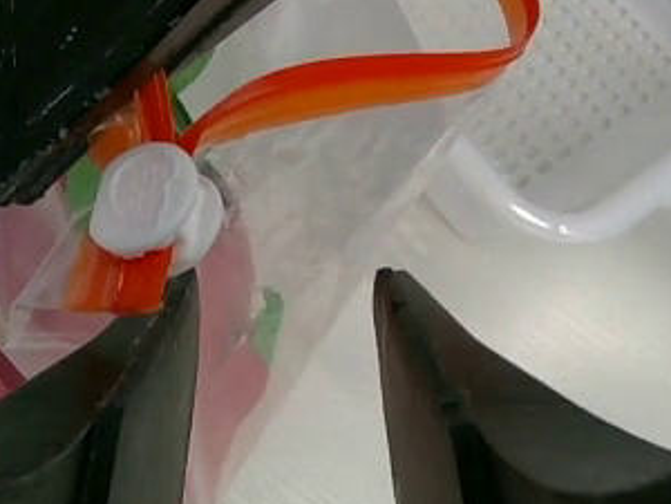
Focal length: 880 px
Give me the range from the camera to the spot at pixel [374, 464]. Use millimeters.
Its depth is about 382mm.
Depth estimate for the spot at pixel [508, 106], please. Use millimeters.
It's roughly 457mm from the lens.
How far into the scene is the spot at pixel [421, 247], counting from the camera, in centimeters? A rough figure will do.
I'd say 42cm.
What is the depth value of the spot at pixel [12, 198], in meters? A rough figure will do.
It's roughly 0.11m from the lens.
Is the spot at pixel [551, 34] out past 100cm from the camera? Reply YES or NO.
NO.
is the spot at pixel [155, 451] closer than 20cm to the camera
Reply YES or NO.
YES.
